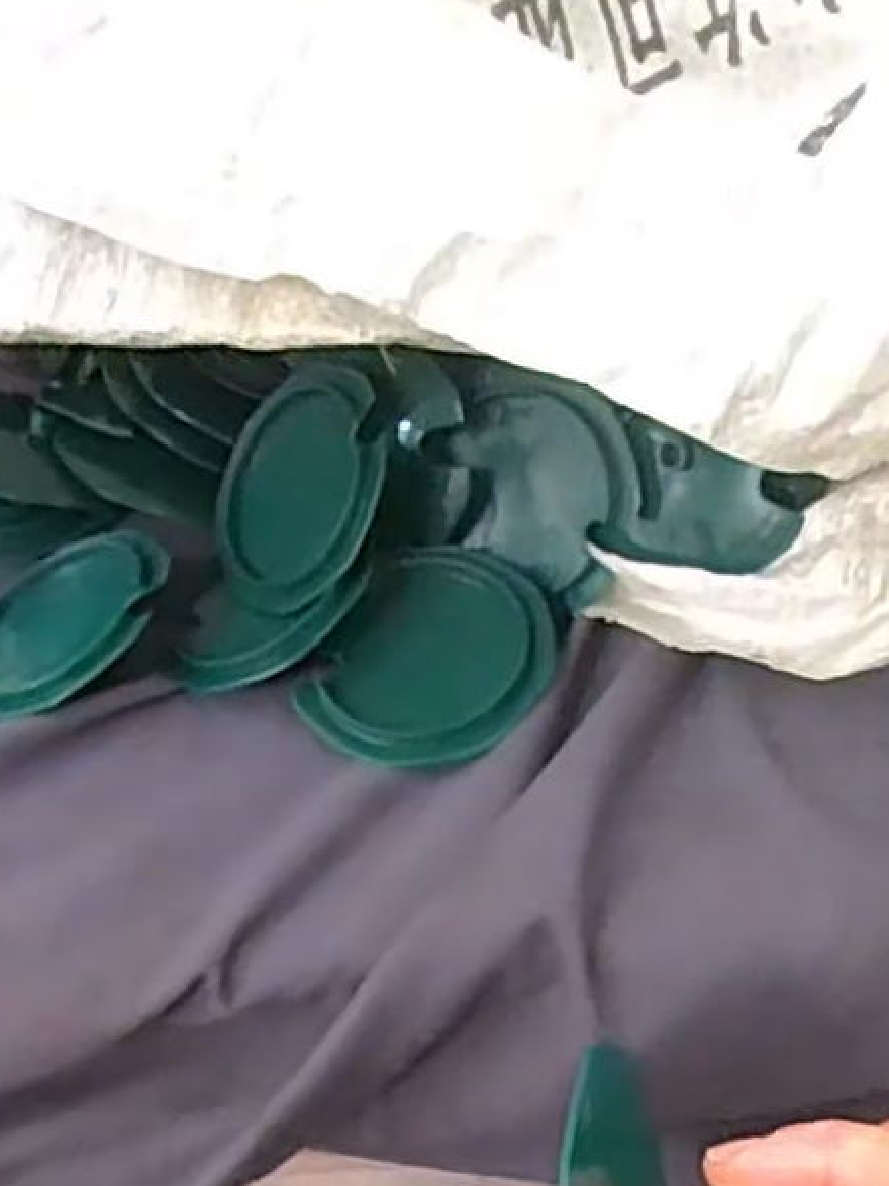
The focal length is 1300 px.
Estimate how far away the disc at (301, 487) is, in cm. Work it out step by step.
Edges: (342, 366), (261, 610)
Physical size ≈ 7.8 cm
Size in the image = √((342 - 261)² + (610 - 366)²) = 257 px
Depth = focal length · physical size / size in the image = 1300 · 7.8 / 257 = 39.5 cm
